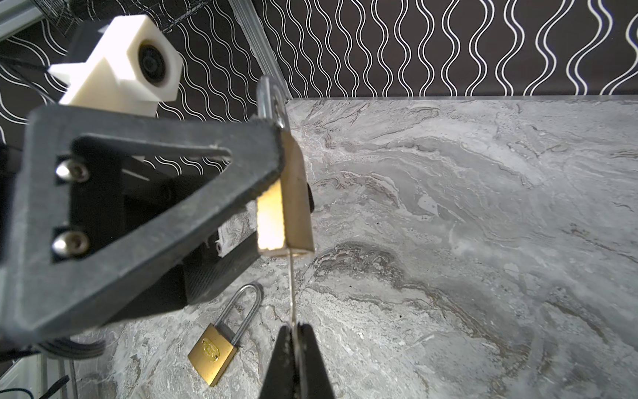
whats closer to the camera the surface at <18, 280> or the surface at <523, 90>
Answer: surface at <18, 280>
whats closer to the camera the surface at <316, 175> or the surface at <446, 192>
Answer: surface at <446, 192>
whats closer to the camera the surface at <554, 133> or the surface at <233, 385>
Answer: surface at <233, 385>
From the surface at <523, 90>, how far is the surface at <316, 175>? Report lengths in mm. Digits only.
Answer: 362
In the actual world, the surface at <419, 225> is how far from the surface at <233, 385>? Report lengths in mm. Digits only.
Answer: 290
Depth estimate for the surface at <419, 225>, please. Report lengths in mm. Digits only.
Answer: 332
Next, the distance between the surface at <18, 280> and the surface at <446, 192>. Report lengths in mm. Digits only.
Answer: 383
